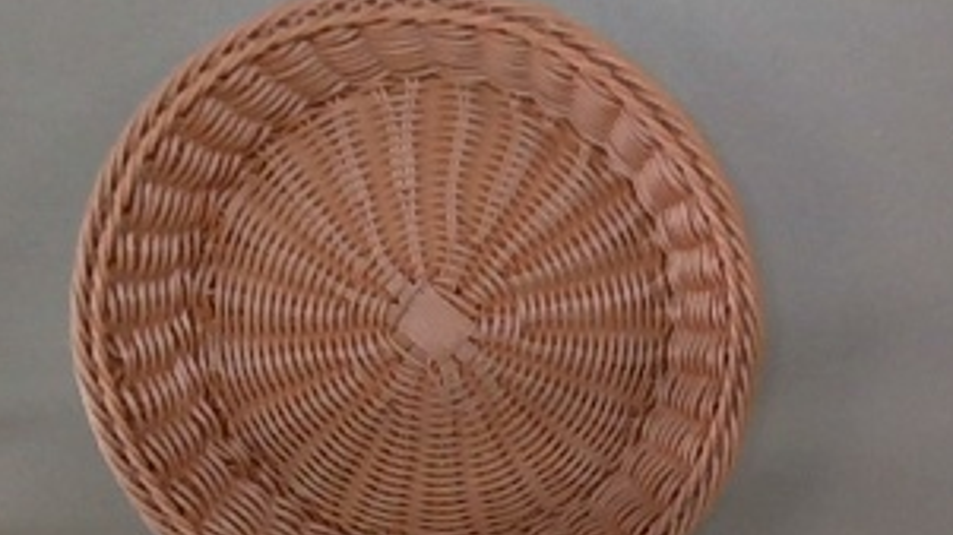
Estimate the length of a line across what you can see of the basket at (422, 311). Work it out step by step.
Actual size ≈ 28.8 cm
Opposite edges: (74, 319), (758, 319)
Size in pixels = 758 − 74 = 684 px
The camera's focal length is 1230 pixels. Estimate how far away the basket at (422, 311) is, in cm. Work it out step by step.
Distance = focal length × actual size / size in pixels = 1230 × 28.8 / 684 = 51.8 cm
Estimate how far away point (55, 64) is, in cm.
54.7
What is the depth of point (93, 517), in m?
0.590
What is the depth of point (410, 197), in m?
0.555
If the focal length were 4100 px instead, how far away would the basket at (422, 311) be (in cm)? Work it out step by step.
Distance = focal length × actual size / size in pixels = 4100 × 28.8 / 684 = 172.6 cm
